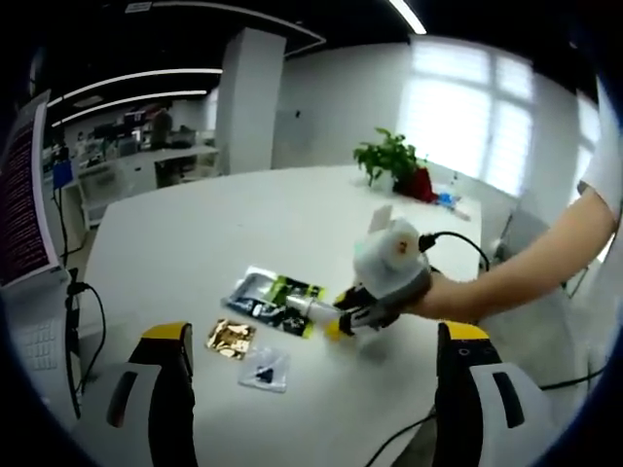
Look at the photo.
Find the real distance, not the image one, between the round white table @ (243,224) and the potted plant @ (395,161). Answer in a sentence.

Measured in 3D, the distance from the round white table @ (243,224) to the potted plant @ (395,161) is 0.807 m.

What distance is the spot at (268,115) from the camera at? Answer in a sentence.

Relative to the camera, the spot at (268,115) sits at a depth of 2.637 m.

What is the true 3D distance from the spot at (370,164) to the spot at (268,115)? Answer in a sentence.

The spot at (370,164) and the spot at (268,115) sit about 2.315 m from each other.

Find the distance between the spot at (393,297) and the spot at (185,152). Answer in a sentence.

Measured point to point, the spot at (393,297) and the spot at (185,152) are 2.613 m apart.

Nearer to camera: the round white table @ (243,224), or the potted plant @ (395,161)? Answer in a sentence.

Comparing how far the round white table @ (243,224) and the potted plant @ (395,161) are from the camera, the nearer is the round white table.

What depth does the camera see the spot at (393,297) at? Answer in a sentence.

The picture puts the spot at (393,297) at a depth of 0.199 m.

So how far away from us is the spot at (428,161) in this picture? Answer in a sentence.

From the lens, the spot at (428,161) is about 2.120 m away.

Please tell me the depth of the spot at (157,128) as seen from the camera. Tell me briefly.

The depth of the spot at (157,128) is 2.492 m.

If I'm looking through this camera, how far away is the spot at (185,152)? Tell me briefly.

The spot at (185,152) is at a depth of 1.968 m.

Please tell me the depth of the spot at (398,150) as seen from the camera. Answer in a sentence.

The picture puts the spot at (398,150) at a depth of 0.982 m.

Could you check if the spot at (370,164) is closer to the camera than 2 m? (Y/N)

Y

